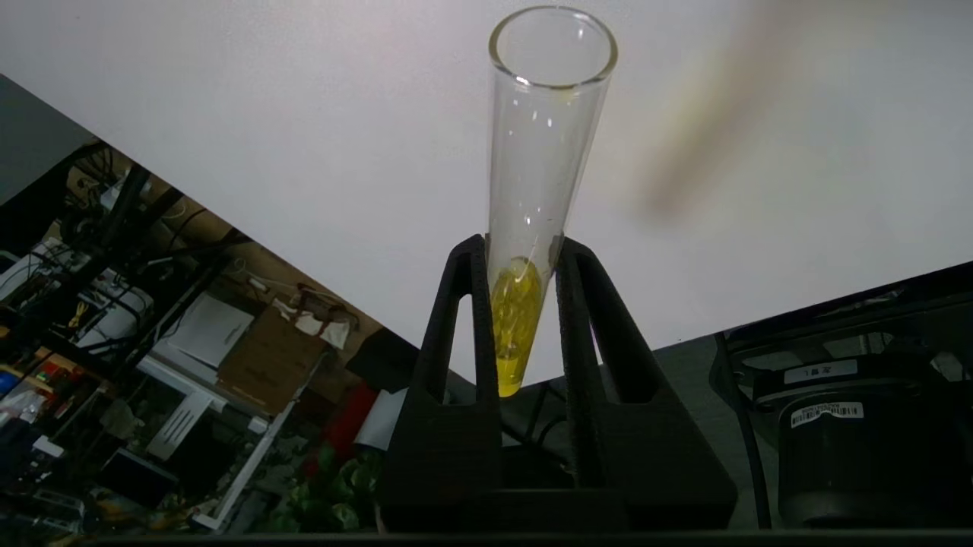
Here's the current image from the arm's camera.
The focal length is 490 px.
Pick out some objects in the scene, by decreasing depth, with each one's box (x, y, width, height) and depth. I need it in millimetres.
red object: [321, 382, 58, 83], 2349 mm
cardboard box: [217, 306, 110, 109], 2208 mm
green plant: [261, 443, 121, 90], 1996 mm

